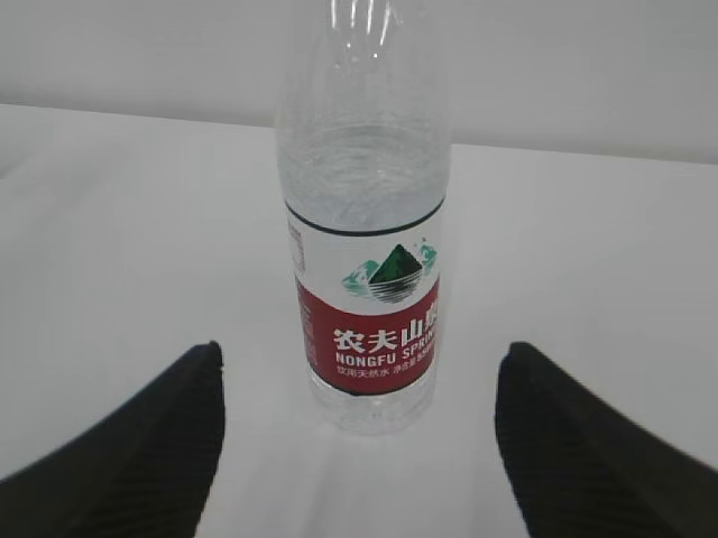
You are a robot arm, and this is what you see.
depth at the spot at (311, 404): 11 inches
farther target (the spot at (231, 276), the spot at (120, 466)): the spot at (231, 276)
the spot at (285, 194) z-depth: 8 inches
